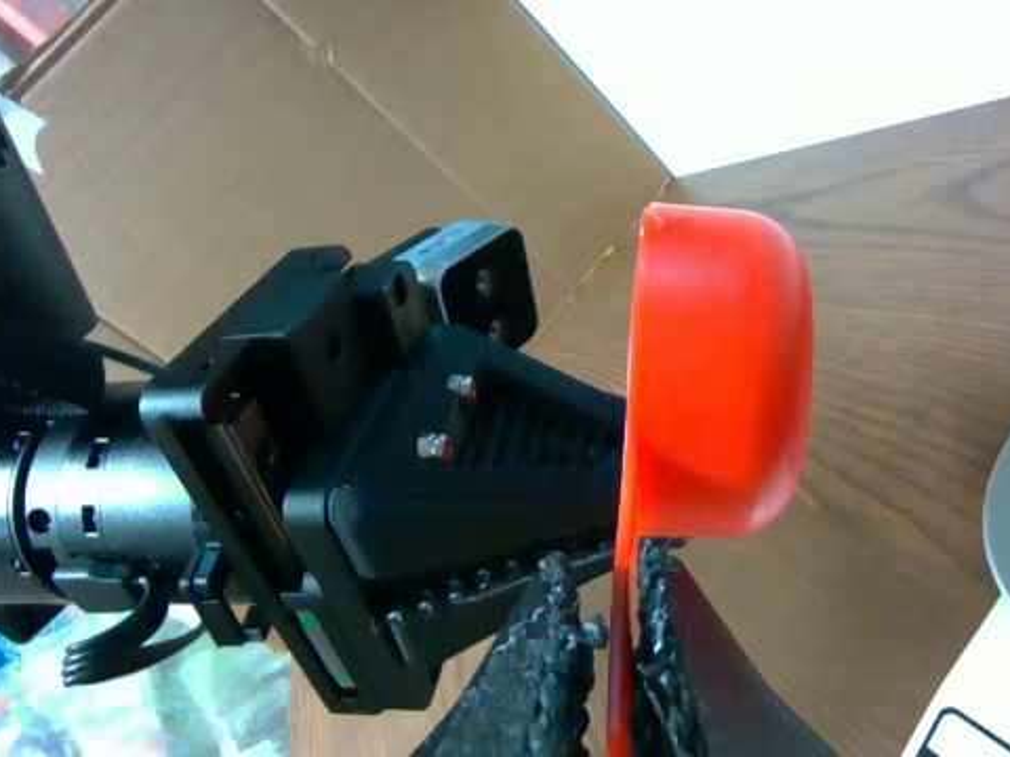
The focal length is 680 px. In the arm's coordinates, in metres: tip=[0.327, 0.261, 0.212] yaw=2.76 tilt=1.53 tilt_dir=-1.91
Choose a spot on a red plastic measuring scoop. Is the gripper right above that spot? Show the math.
Red plastic measuring scoop: pixel (722, 305)
Where the gripper would land: below the image
Error right in the image ~ 0.041 m
Error up in the image ~ 0.020 m
Image right, in the arm's axes = (cos(yaw), sin(yaw)) = (cos(2.76), sin(2.76)) = (-0.928, 0.372)
Image up, in the arm's axes = (-sin(yaw), cos(yaw)) = (-0.372, -0.928)
Move = error right * image right + error up * image up = 0.041 * (-0.928, 0.372) + 0.020 * (-0.372, -0.928) = (-0.045, -0.003) m
Target = tip + move = (0.327, 0.261) + (-0.045, -0.003) = (0.282, 0.258) m
Length of the move = sqrt((-0.045)**2 + (-0.003)**2) = 0.045 m
Lined up (within 0.02 m)? 0.045 >= 0.02, so no
